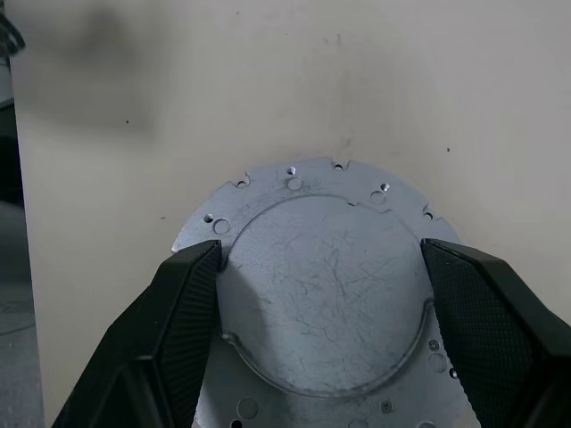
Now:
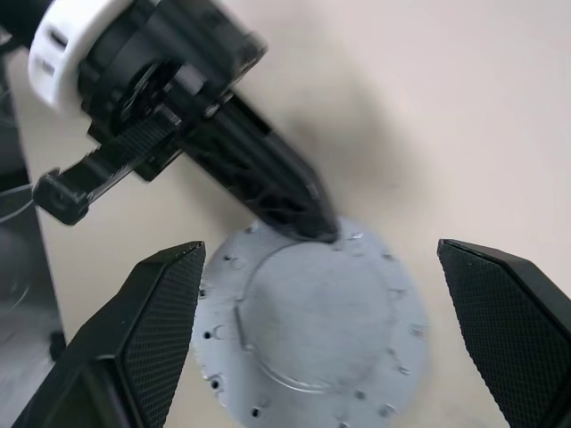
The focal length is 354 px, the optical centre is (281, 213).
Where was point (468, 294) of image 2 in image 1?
on the gripper
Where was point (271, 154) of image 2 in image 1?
moved
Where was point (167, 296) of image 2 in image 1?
on the gripper
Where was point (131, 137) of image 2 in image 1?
moved
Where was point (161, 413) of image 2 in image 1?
on the gripper
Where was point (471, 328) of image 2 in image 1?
on the gripper
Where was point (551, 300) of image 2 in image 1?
on the gripper
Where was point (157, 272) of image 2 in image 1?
on the gripper
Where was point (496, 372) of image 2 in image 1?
on the gripper
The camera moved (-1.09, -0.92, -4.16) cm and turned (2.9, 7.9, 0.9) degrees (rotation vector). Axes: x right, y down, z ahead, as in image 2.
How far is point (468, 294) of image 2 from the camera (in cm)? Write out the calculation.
Match in image 1: it moves with the camera, so can't triangulate
Estimated depth ≈ 8.3 cm
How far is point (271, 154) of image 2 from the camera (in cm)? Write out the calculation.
Match in image 1: it moved, so can't triangulate
Estimated depth ≈ 12.8 cm
